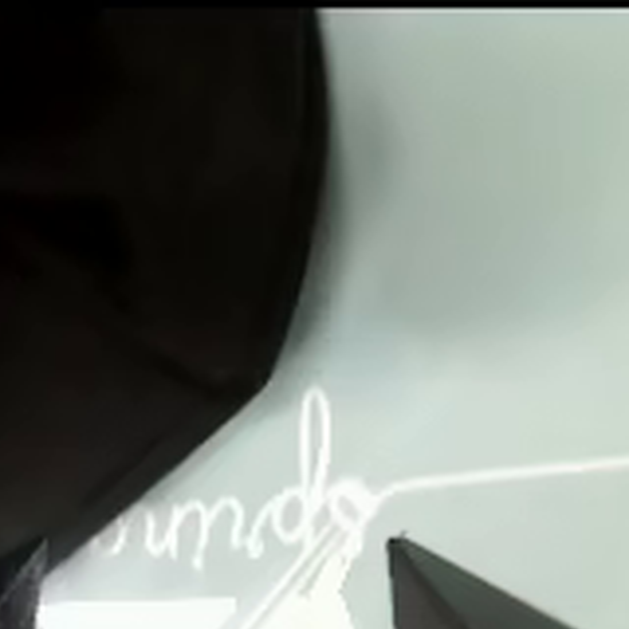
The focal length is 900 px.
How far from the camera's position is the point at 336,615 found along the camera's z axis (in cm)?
24.7

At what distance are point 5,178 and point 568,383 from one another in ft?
0.492

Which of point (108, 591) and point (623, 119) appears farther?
point (108, 591)

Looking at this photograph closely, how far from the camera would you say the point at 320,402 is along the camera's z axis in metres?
0.225

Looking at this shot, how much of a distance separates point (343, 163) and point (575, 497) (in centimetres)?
9.0

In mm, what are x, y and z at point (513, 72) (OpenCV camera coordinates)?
(37, -45, 181)

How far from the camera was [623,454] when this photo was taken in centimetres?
19.9

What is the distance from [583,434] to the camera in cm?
20.1

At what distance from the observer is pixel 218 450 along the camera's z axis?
243 millimetres

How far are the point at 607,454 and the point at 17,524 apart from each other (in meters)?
0.181

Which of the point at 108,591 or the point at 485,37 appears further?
the point at 108,591

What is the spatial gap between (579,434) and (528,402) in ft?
0.041

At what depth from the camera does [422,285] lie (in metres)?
0.203

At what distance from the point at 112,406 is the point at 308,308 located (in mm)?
69

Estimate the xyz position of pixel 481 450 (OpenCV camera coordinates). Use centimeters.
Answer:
(3.8, 3.1, 21.1)

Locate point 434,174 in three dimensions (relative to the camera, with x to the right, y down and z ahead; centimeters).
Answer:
(2.4, -2.9, 19.4)

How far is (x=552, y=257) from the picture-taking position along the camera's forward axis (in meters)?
0.190

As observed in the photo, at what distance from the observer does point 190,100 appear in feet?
0.680

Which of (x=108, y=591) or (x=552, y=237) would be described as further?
(x=108, y=591)

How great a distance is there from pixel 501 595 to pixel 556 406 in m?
0.053

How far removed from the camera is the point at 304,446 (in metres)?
0.231
